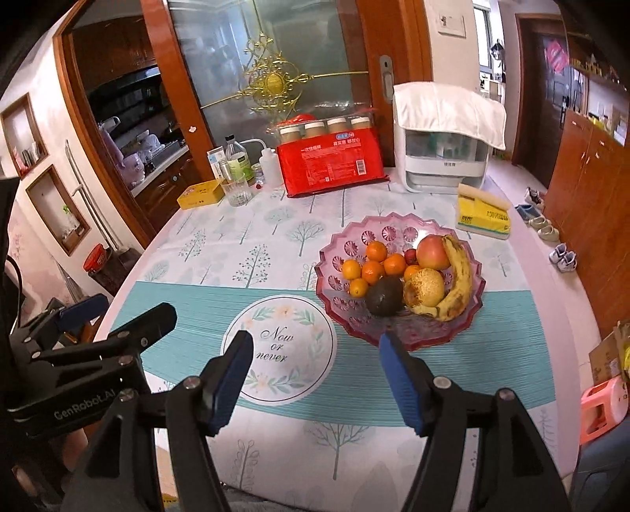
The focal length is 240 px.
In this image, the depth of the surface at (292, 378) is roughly 341 millimetres.
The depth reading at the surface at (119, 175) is 974 millimetres.
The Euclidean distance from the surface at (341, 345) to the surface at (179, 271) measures 457 millimetres.
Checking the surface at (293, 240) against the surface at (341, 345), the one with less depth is the surface at (341, 345).
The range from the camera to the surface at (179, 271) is 557 millimetres.
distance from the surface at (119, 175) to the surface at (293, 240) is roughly 1280 millimetres
